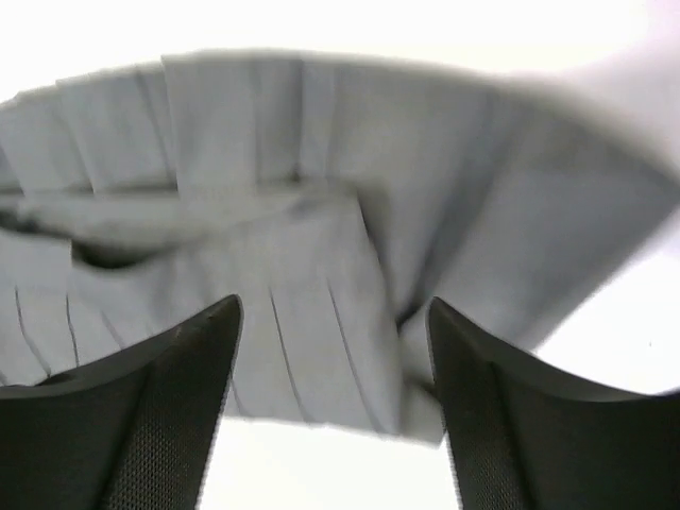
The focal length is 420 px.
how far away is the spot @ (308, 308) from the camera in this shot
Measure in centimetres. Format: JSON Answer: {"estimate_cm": 24}
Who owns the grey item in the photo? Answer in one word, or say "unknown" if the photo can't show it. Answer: Unknown
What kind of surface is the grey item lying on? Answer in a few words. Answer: On a white surface
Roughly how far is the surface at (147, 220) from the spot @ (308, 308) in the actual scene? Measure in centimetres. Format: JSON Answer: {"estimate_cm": 11}
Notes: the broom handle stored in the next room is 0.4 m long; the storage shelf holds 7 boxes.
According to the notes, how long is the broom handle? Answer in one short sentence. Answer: The broom handle is 0.4 m long.
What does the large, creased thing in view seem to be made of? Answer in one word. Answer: Fabric
